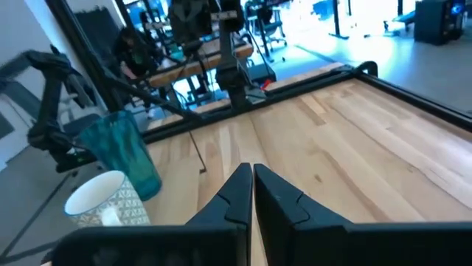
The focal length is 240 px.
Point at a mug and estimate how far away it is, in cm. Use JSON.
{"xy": [104, 204], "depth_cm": 29.4}
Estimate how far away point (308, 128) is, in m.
0.582
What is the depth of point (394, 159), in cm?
41.7
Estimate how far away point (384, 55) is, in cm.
308.5
